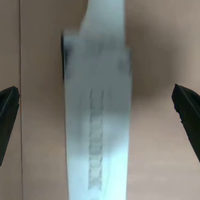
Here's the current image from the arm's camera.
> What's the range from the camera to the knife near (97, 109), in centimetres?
Measured from the camera, the knife near (97, 109) is 15.6 centimetres away.
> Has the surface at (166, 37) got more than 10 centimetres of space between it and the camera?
yes
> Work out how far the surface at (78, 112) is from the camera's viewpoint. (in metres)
The camera is separated from the surface at (78, 112) by 0.156 metres.
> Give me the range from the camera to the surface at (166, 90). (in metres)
The estimated depth of the surface at (166, 90) from the camera is 0.167 metres.
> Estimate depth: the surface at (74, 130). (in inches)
In camera coordinates, the surface at (74, 130) has a depth of 6.2 inches.
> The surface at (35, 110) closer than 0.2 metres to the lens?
yes
